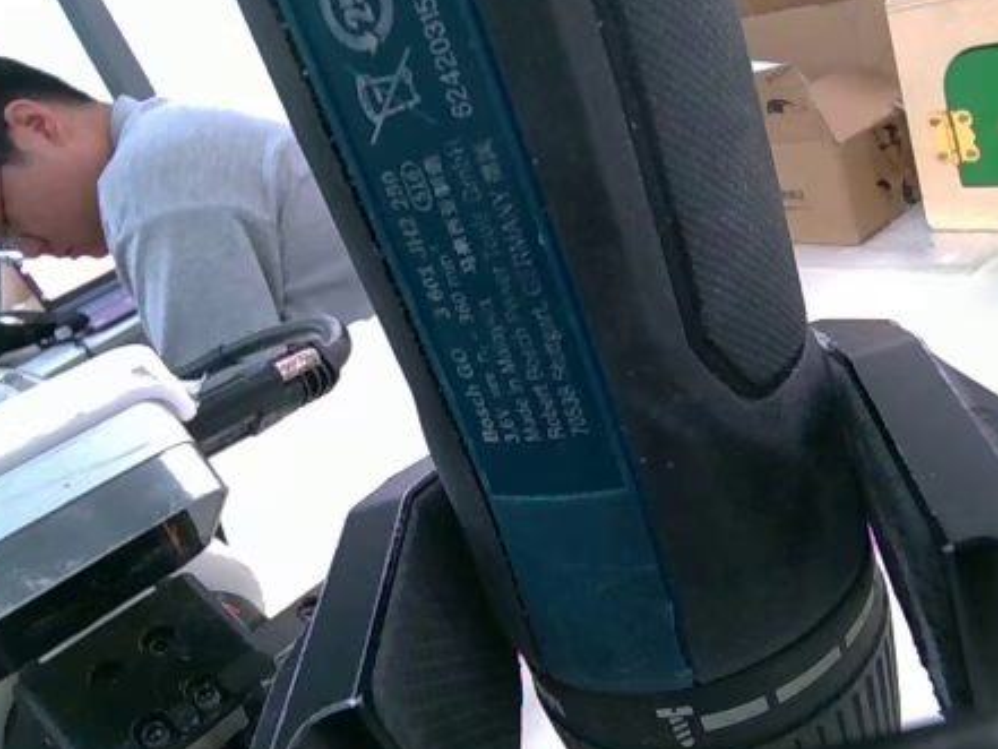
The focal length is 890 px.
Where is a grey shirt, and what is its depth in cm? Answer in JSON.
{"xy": [225, 240], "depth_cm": 87.6}
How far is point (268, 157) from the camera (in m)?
0.892
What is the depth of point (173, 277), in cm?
87.0
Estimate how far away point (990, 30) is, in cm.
38.3
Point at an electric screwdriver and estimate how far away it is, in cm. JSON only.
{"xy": [496, 26], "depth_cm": 5.6}
